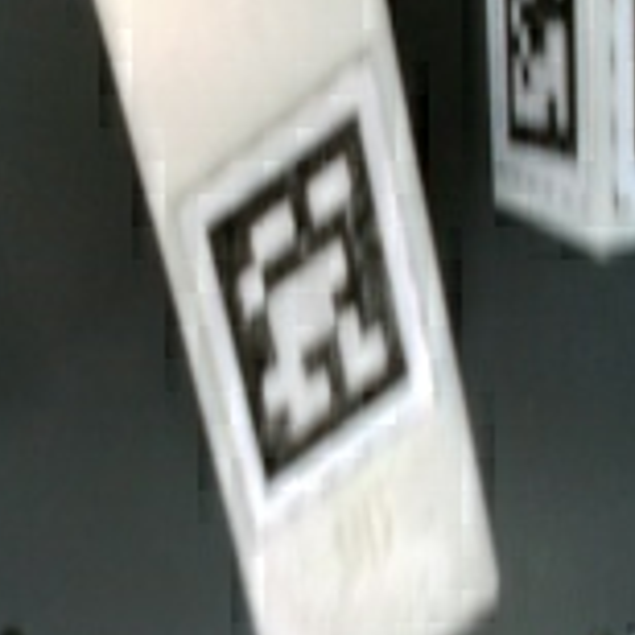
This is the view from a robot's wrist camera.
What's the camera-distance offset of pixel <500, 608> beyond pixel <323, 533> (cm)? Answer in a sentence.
Measured from the camera, pixel <500, 608> sits behind pixel <323, 533> by 4.2 centimetres.

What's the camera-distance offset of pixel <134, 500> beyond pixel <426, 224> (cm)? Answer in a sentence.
Measured from the camera, pixel <134, 500> sits behind pixel <426, 224> by 3.0 centimetres.

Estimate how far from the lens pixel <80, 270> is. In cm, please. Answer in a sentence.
The distance from the camera to pixel <80, 270> comes out to 10.4 centimetres.

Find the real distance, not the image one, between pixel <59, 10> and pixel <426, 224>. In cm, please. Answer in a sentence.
The estimated distance from pixel <426, 224> to pixel <59, 10> is 6.0 centimetres.

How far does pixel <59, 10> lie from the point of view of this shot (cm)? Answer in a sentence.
Pixel <59, 10> lies at roughly 10.0 centimetres from the camera.

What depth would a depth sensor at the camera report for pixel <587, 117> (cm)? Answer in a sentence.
From the look of it, pixel <587, 117> is 8.4 centimetres from the camera.

